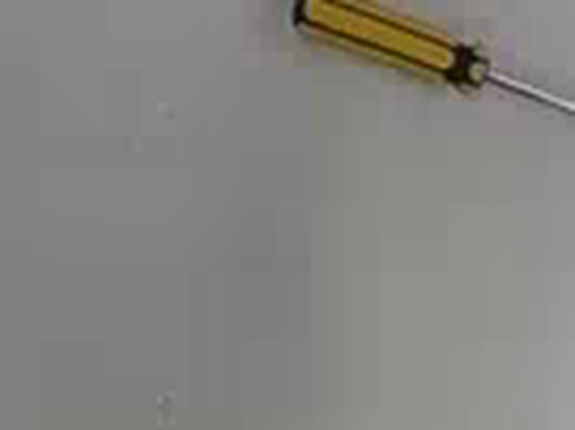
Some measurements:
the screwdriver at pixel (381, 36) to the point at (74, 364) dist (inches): 7
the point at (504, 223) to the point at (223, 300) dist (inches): 5
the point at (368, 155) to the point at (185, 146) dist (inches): 3
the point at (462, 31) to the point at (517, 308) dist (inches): 5
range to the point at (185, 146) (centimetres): 37
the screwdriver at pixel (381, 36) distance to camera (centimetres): 35
